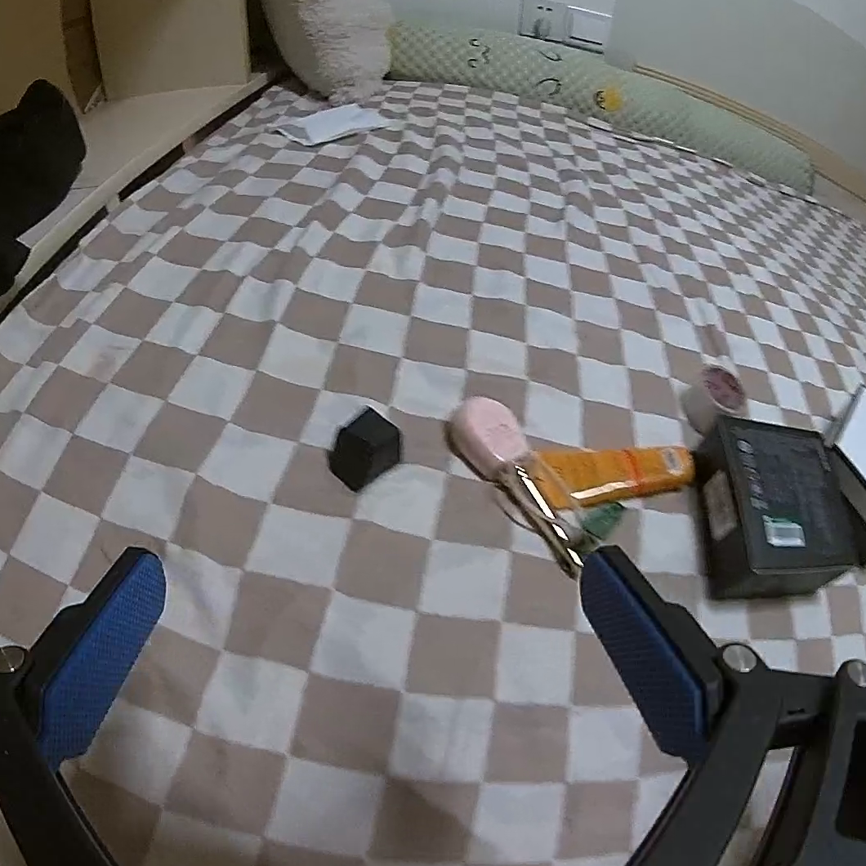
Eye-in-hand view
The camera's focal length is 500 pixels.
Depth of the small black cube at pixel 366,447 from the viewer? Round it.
24 cm
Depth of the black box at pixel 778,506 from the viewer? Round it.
21 cm
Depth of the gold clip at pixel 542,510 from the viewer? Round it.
24 cm
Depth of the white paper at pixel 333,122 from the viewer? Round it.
52 cm
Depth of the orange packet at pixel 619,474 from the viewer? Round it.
26 cm
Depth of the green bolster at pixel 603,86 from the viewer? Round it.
66 cm
